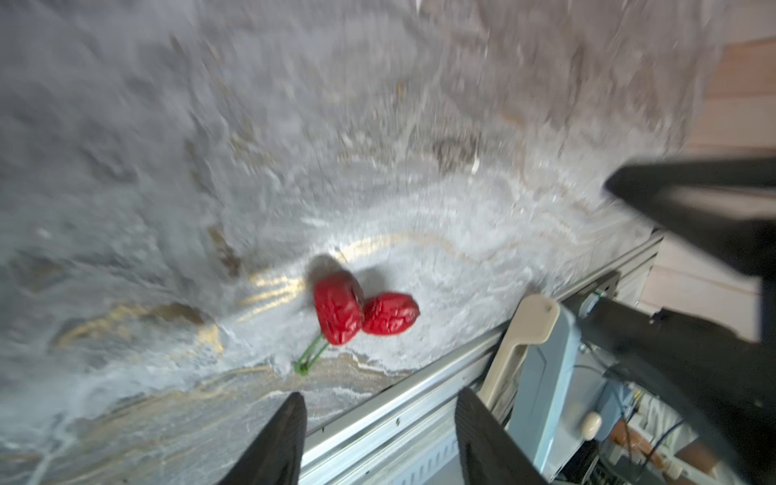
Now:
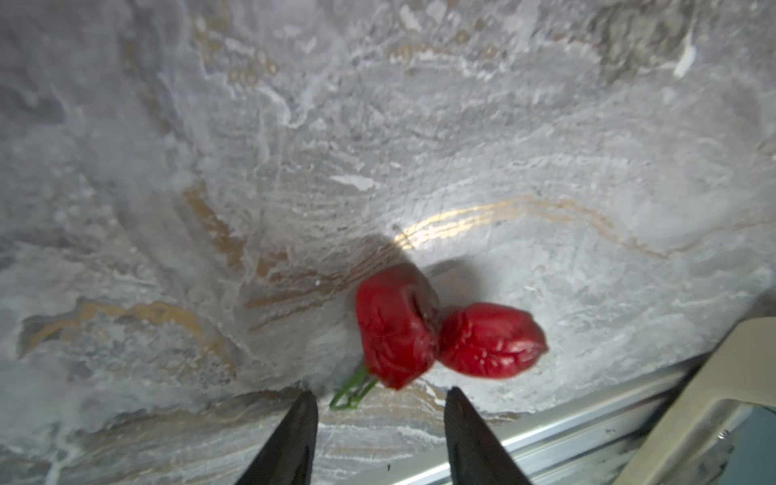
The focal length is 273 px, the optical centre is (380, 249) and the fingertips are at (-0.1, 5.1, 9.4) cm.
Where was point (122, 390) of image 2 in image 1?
[129, 377]
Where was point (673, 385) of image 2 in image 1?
[495, 342]
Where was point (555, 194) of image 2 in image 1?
[422, 229]
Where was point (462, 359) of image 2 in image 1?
[376, 324]
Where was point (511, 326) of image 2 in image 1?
[402, 301]
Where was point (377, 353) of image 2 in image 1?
[330, 324]
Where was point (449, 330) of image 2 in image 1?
[369, 308]
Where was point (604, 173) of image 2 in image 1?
[445, 218]
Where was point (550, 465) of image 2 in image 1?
[432, 409]
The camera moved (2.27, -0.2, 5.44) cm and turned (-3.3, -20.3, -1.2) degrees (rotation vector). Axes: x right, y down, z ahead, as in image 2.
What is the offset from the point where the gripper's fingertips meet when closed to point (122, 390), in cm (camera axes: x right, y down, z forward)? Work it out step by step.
Same point in image 1: (129, 377)
Lens distortion: small
With the camera's turn undone = (129, 377) rotated by (3.3, 20.3, 1.2) degrees = (269, 331)
Shift in x = 269 - 122 = 147 px
Pixels from centre = 269 - 380 = -111 px
Depth = (focal length × move right - pixels from centre × move ahead) / shift = (273 × 2.27 - (-111) × 5.44) / 147 = (619.71 - (-603.84)) / 147 = 1223.55 / 147 = 8.3 cm
Right of the camera ≈ -7.9 cm
Down from the camera ≈ 4.0 cm
From the fingertips = (right, down, depth) - fingertips = (-7.9, 4.0, 8.3) - (-0.1, 5.1, 9.4) = (-7.8, -1.1, -1.1) cm
Would closing now pinch that exact spot? no
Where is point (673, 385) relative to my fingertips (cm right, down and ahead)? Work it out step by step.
Same point in image 1: (495, 342)
Lens distortion: small
With the camera's turn undone = (495, 342) rotated by (3.3, 20.3, 1.2) degrees = (629, 350)
Shift in x = 629 - 673 = -44 px
Pixels from centre = 629 - 380 = 249 px
Depth = (focal length × move right - pixels from centre × move ahead) / shift = (273 × 2.27 - 249 × 5.44) / (-44) = (619.71 - 1354.56) / (-44) = -734.85 / (-44) = 16.7 cm
Right of the camera ≈ 18.0 cm
Down from the camera ≈ 7.7 cm
From the fingertips = (right, down, depth) - fingertips = (18.0, 7.7, 16.7) - (-0.1, 5.1, 9.4) = (18.1, 2.6, 7.3) cm
Would closing now pinch that exact spot? no
